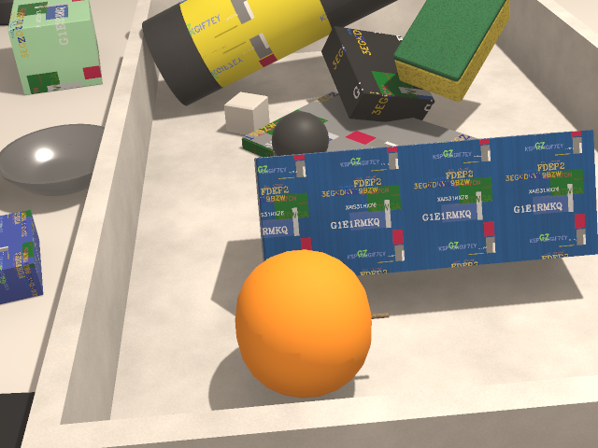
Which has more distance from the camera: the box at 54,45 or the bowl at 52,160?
The box
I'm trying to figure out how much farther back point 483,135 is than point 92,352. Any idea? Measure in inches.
Around 10.9in
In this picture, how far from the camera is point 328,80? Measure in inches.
Around 29.3in
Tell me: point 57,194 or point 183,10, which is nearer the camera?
Point 57,194
